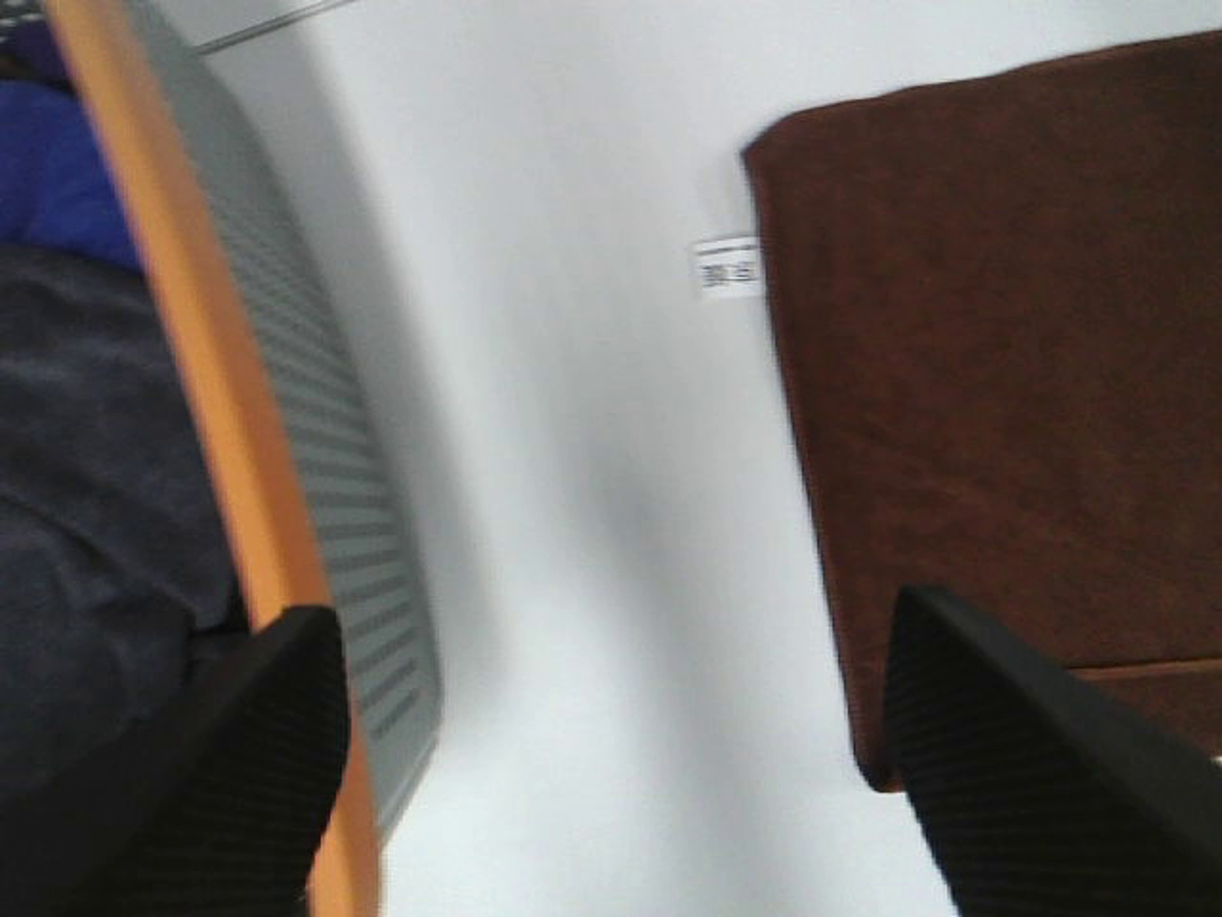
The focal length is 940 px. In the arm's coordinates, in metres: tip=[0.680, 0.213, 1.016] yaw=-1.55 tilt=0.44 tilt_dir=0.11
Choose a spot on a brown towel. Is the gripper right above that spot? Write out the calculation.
Brown towel: pixel (995, 249)
Where the gripper would land: (621, 542)
Error right in the image ≈ 0.164 m
Error up in the image ≈ 0.131 m
Image right, in the arm's axes = (cos(yaw), sin(yaw)) = (cos(-1.55), sin(-1.55)) = (0.021, -1.000)
Image up, in the arm's axes = (-sin(yaw), cos(yaw)) = (1.000, 0.021)
Move = error right × image right + error up × image up = 0.164 × (0.021, -1.000) + 0.131 × (1.000, 0.021) = (0.134, -0.161) m
Goal = tip + move = (0.680, 0.213) + (0.134, -0.161) = (0.814, 0.052) m
Length of the move = √(0.134² + (-0.161)²) = 0.209 m
Lined up (within 0.02 m)? 0.209 ≥ 0.02, so no
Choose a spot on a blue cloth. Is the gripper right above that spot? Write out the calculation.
Blue cloth: pixel (58, 191)
Where the gripper would land: (621, 542)
Error right in the image ≈ -0.214 m
Error up in the image ≈ 0.132 m
Image right, in the arm's axes = (cos(yaw), sin(yaw)) = (cos(-1.55), sin(-1.55)) = (0.021, -1.000)
Image up, in the arm's axes = (-sin(yaw), cos(yaw)) = (1.000, 0.021)
Move = error right × image right + error up × image up = -0.214 × (0.021, -1.000) + 0.132 × (1.000, 0.021) = (0.128, 0.217) m
Goal = tip + move = (0.680, 0.213) + (0.128, 0.217) = (0.808, 0.430) m
Length of the move = √(0.128² + 0.217²) = 0.252 m
Lined up (within 0.02 m)? 0.252 ≥ 0.02, so no
